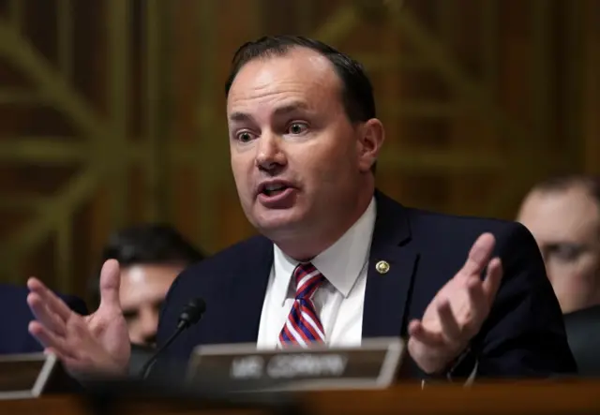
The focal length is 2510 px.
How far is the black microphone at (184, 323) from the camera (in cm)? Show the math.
Edge pixels: (201, 298), (144, 378)
True size across the view ~ 18.5 cm
Apparent size = sqrt((201 - 144)**2 + (378 - 298)**2) = 98 px
Distance from the camera = focal length * true size / apparent size = 2510 * 18.5 / 98 = 473.8 cm
